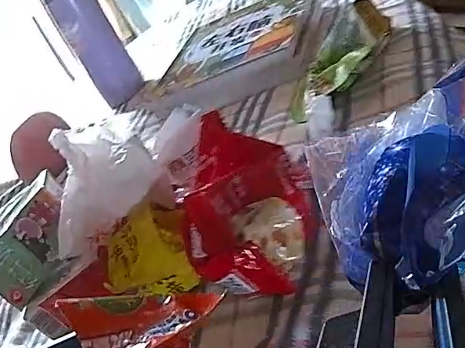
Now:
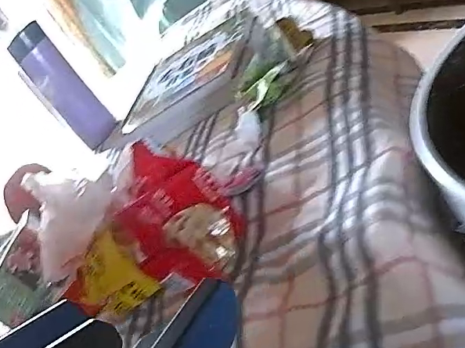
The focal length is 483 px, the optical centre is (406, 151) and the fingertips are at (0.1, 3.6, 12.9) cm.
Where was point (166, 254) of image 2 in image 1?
[231, 252]
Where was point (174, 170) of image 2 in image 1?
[257, 156]
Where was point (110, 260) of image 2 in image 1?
[146, 245]
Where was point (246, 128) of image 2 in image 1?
[319, 114]
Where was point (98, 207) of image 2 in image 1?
[140, 181]
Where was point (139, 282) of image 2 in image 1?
[180, 275]
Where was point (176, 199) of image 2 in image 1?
[250, 188]
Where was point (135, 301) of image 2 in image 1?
[170, 295]
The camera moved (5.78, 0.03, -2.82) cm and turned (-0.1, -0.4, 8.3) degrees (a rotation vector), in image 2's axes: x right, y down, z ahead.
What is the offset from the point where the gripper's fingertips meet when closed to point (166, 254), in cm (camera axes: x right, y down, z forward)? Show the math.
Match in image 1: (231, 252)
Lens distortion: too large to triangulate
Depth by eye ≈ 22.6 cm
Right of the camera ≈ -12.5 cm
Down from the camera ≈ 5.4 cm
From the fingertips = (right, down, depth) - fingertips = (-12.5, 5.4, 22.6) - (0.1, 3.6, 12.9) = (-12.6, 1.8, 9.7) cm
Between the fingers? no
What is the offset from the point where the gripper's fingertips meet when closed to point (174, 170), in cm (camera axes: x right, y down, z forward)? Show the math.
Match in image 1: (257, 156)
Lens distortion: too large to triangulate
Depth by eye ≈ 24.0 cm
Right of the camera ≈ -12.5 cm
Down from the camera ≈ 1.1 cm
From the fingertips = (right, down, depth) - fingertips = (-12.5, 1.1, 24.0) - (0.1, 3.6, 12.9) = (-12.6, -2.5, 11.1) cm
Between the fingers? no
